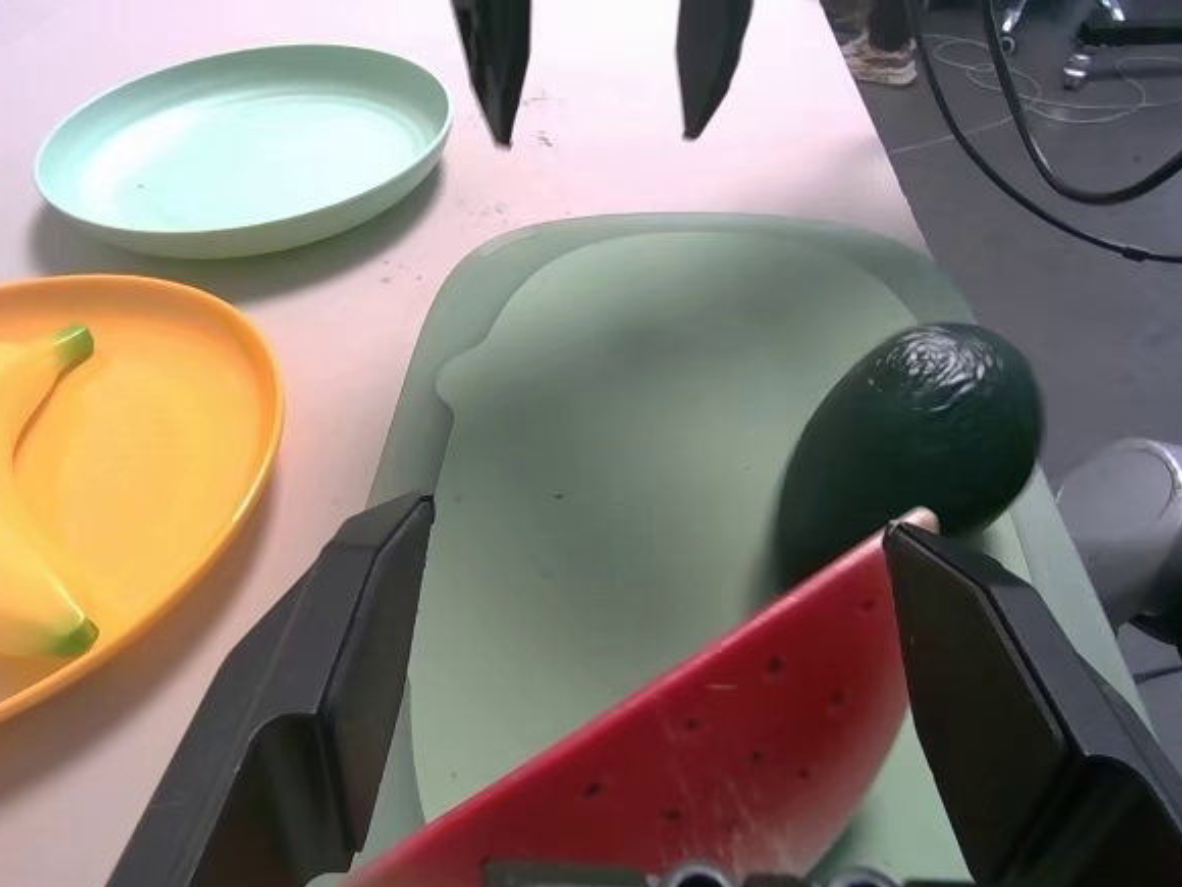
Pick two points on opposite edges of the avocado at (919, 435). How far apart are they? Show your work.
True size ≈ 6.7 cm
Edge pixels: (785, 477), (1040, 399)
Apparent size = √((1040 - 785)² + (477 - 399)²) = 267 px
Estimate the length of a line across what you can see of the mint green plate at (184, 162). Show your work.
True size ≈ 18.5 cm
Edge pixels: (38, 187), (448, 119)
Apparent size = √((448 - 38)² + (187 - 119)²) = 416 px
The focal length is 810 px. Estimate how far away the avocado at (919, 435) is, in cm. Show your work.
Depth = focal length · true size / apparent size = 810 · 6.7 / 267 = 20.3 cm
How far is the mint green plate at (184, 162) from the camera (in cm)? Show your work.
Depth = focal length · true size / apparent size = 810 · 18.5 / 416 = 36.0 cm
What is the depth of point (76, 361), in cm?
29.7
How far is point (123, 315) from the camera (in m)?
0.308
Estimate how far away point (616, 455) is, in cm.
27.3
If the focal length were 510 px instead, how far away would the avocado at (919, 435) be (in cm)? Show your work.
Depth = focal length · true size / apparent size = 510 · 6.7 / 267 = 12.8 cm
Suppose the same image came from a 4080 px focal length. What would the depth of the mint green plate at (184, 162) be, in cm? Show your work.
Depth = focal length · true size / apparent size = 4080 · 18.5 / 416 = 181.4 cm
